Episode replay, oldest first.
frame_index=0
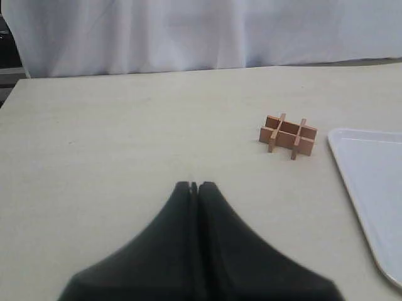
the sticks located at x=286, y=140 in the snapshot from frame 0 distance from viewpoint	44.3cm
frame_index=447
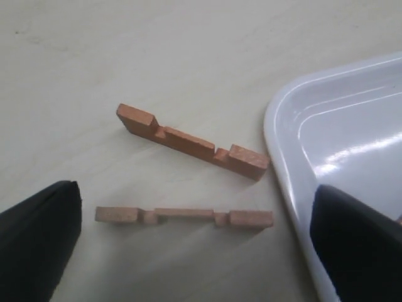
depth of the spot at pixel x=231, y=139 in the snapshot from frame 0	45.6cm
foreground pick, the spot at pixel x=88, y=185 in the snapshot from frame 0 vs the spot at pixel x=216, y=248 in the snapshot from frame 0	the spot at pixel x=216, y=248 in the snapshot from frame 0
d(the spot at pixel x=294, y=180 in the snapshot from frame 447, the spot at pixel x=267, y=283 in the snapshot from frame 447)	4.7cm
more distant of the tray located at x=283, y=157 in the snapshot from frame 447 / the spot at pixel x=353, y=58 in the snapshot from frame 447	the spot at pixel x=353, y=58 in the snapshot from frame 447
